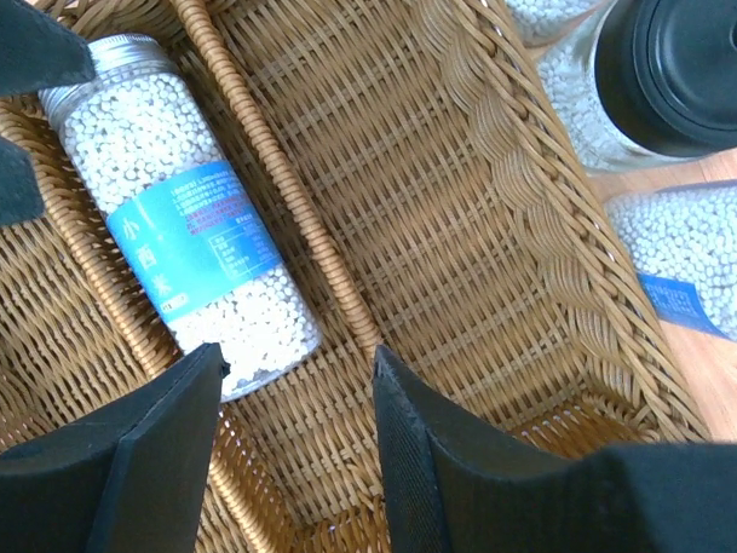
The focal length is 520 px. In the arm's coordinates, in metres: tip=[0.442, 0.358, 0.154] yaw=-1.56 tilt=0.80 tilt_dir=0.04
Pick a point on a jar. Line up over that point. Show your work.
Jar: pixel (153, 166)
Where the gripper would land: (304, 321)
Error right in the image ≈ -0.059 m
Error up in the image ≈ 0.064 m
Image right, in the arm's axes = (cos(yaw), sin(yaw)) = (cos(-1.56), sin(-1.56)) = (0.011, -1.000)
Image up, in the arm's axes = (-sin(yaw), cos(yaw)) = (1.000, 0.011)
Move = error right * image right + error up * image up = -0.059 * (0.011, -1.000) + 0.064 * (1.000, 0.011) = (0.063, 0.060) m
Target = tip + move = (0.442, 0.358) + (0.063, 0.060) = (0.505, 0.418) m
Length of the move = sqrt(0.063^2 + 0.060^2) = 0.087 m
Lined up before the move (within 0.02 m)? 0.087 >= 0.02, so no
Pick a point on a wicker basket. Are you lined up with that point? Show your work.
Wicker basket: pixel (387, 126)
Where the gripper would land: (304, 321)
Error right in the image ≈ 0.039 m
Error up in the image ≈ 0.091 m
Image right, in the arm's axes = (cos(yaw), sin(yaw)) = (cos(-1.56), sin(-1.56)) = (0.011, -1.000)
Image up, in the arm's axes = (-sin(yaw), cos(yaw)) = (1.000, 0.011)
Move = error right * image right + error up * image up = 0.039 * (0.011, -1.000) + 0.091 * (1.000, 0.011) = (0.091, -0.038) m
Target = tip + move = (0.442, 0.358) + (0.091, -0.038) = (0.533, 0.320) m
Length of the move = sqrt(0.091^2 + (-0.038)^2) = 0.099 m
Lined up (within 0.02 m)? 0.099 >= 0.02, so no
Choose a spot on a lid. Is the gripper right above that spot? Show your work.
Lid: pixel (701, 97)
Where the gripper would land: (304, 321)
Error right in the image ≈ 0.119 m
Error up in the image ≈ 0.076 m
Image right, in the arm's axes = (cos(yaw), sin(yaw)) = (cos(-1.56), sin(-1.56)) = (0.011, -1.000)
Image up, in the arm's axes = (-sin(yaw), cos(yaw)) = (1.000, 0.011)
Move = error right * image right + error up * image up = 0.119 * (0.011, -1.000) + 0.076 * (1.000, 0.011) = (0.077, -0.118) m
Target = tip + move = (0.442, 0.358) + (0.077, -0.118) = (0.519, 0.240) m
Length of the move = sqrt(0.077^2 + (-0.118)^2) = 0.141 m
Lined up (within 0.02 m)? 0.141 >= 0.02, so no
